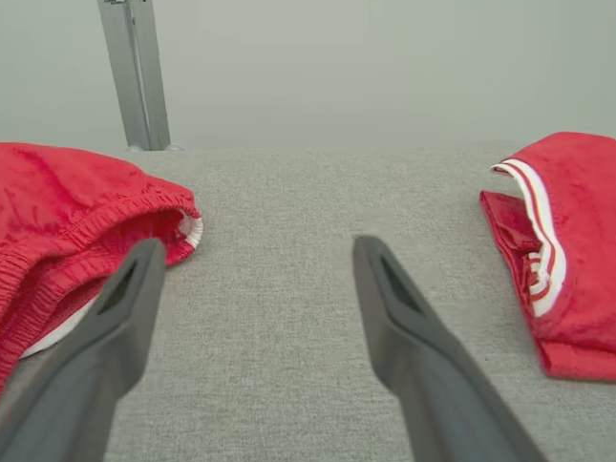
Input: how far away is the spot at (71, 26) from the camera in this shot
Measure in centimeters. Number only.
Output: 64.6
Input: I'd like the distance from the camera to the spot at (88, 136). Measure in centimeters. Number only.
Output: 74.5
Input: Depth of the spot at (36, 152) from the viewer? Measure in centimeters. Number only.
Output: 28.5
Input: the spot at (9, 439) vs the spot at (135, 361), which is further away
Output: spot at (135, 361)
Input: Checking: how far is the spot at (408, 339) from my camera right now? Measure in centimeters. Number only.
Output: 8.4
